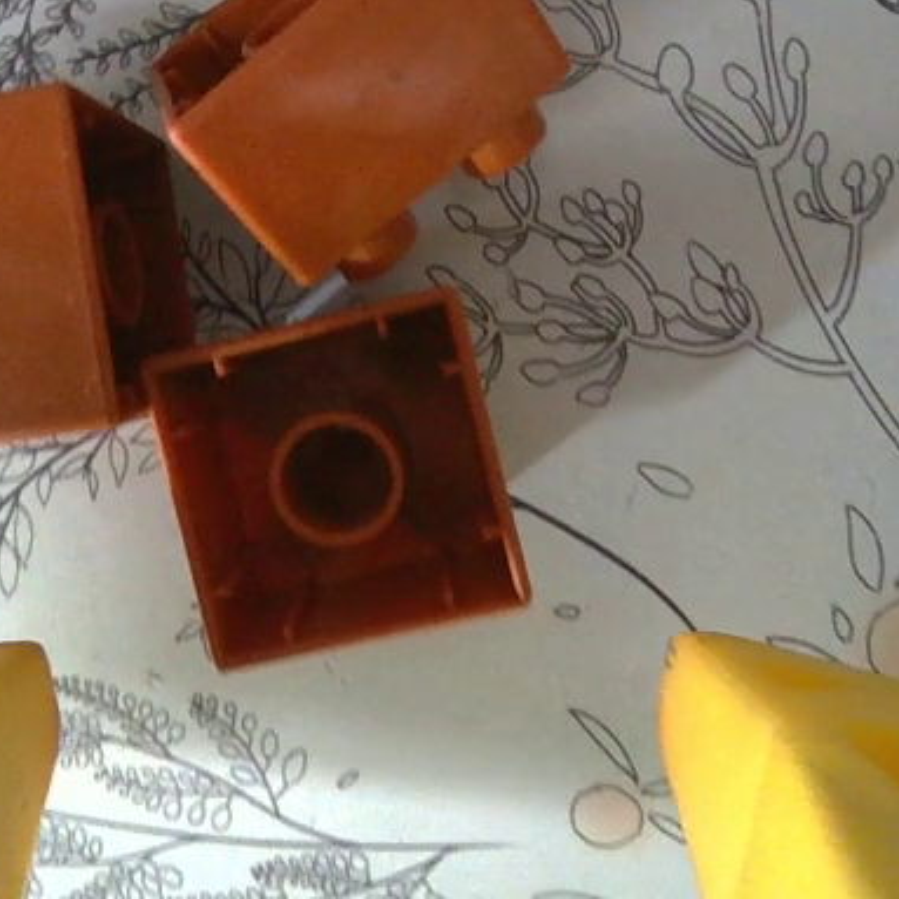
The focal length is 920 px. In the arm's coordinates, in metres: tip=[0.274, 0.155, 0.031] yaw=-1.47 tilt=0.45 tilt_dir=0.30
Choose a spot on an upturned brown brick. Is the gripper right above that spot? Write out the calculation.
Upturned brown brick: pixel (336, 477)
Where the gripper would land: (371, 626)
Gap right in the image ≈ -0.002 m
Gap up in the image ≈ 0.020 m
Image right, in the arm's axes = (cos(yaw), sin(yaw)) = (cos(-1.47), sin(-1.47)) = (0.101, -0.995)
Image up, in the arm's axes = (-sin(yaw), cos(yaw)) = (0.995, 0.101)
Move = gap right * image right + gap up * image up = -0.002 * (0.101, -0.995) + 0.020 * (0.995, 0.101) = (0.020, 0.004) m
Target = tip + move = (0.274, 0.155) + (0.020, 0.004) = (0.294, 0.159) m
Distance to move = sqrt(0.020^2 + 0.004^2) = 0.02040 m
Lined up (within 0.02 m)? 0.02040 >= 0.02, so no
